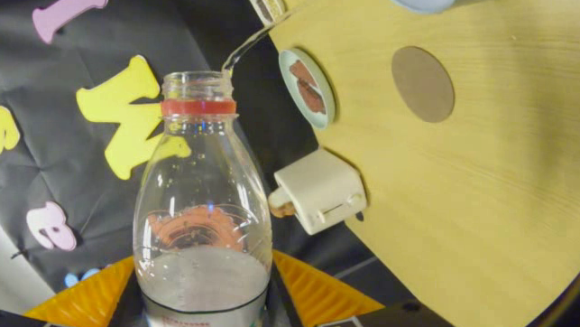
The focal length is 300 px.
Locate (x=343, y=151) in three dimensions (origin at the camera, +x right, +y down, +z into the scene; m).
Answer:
(0.115, -0.028, 0.627)

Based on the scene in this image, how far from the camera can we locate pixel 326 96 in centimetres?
50.9

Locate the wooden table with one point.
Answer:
(516, 192)

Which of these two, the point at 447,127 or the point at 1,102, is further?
the point at 1,102

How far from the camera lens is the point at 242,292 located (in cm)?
10.3

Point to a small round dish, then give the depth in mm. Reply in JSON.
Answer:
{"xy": [308, 88], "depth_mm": 572}

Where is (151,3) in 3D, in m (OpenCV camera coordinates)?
(-0.364, -0.529, 0.657)

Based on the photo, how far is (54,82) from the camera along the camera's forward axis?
691 millimetres

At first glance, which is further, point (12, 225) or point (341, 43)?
point (12, 225)

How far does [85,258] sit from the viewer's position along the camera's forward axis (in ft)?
3.055

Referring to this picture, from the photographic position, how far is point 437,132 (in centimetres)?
29.5

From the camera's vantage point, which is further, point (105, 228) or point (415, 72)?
point (105, 228)

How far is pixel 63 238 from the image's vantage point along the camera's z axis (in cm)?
88.9

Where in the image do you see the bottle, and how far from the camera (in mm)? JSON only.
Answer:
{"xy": [202, 228], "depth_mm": 96}

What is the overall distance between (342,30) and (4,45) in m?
1.116

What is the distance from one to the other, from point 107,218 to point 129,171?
242 millimetres

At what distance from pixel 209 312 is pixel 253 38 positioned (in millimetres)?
777

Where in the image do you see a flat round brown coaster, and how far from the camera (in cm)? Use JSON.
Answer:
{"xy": [423, 84], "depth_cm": 27.9}

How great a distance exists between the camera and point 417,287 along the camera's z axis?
0.501 meters

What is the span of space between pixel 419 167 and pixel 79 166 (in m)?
0.964

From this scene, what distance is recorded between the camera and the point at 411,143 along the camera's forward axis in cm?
36.0
